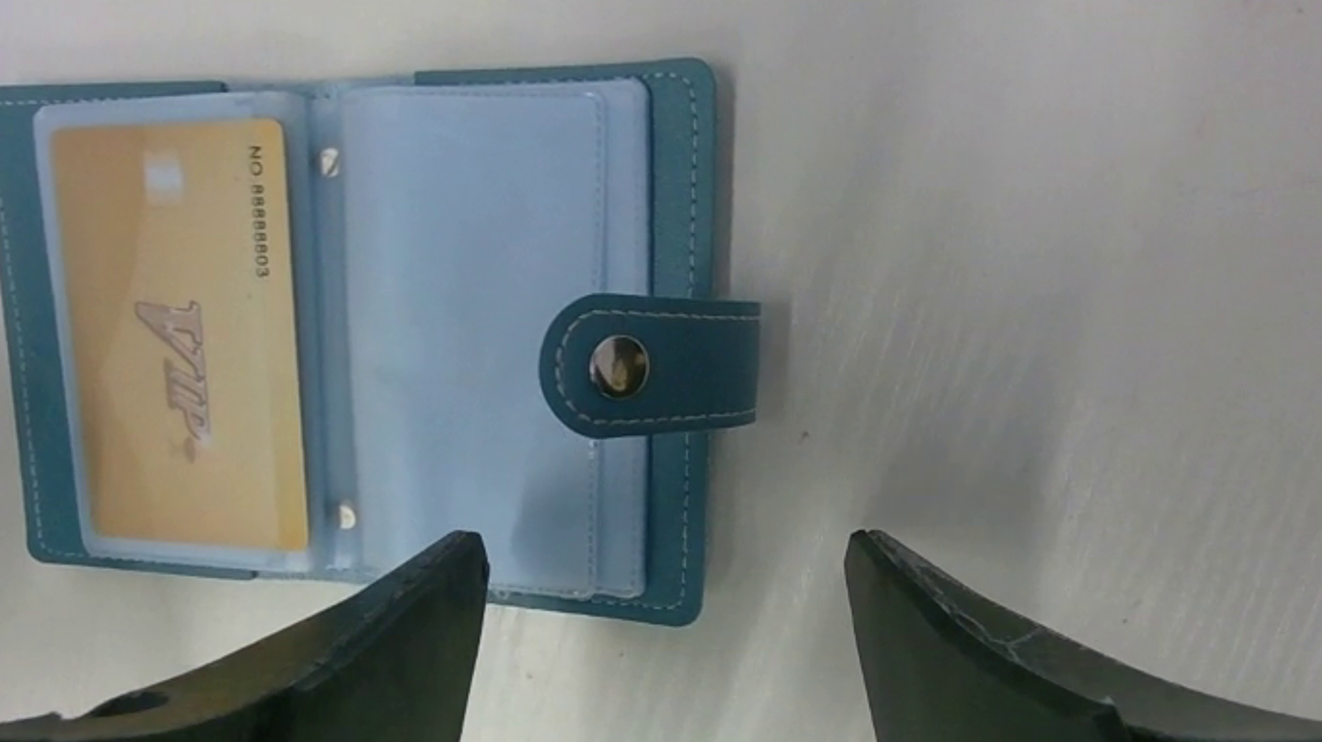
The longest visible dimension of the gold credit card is 84 mm.
